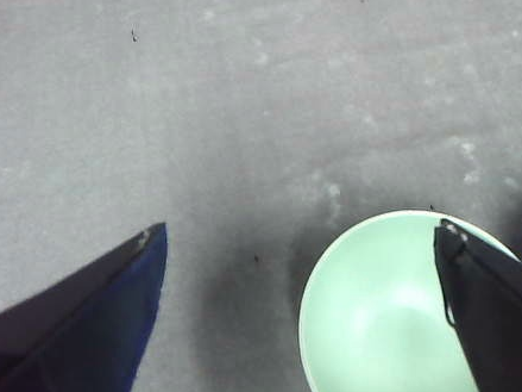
Along the gripper's forward direction, how far do the fingertips have left to the green bowl @ (382,318)?

around 19.9 centimeters

In the gripper frame, what's the up/down move from the current aim to the green bowl @ (382,318)?

down by 18.9 centimeters

Find the left/right offset of the green bowl @ (382,318) relative to the tips of the gripper.

right by 5.7 centimeters

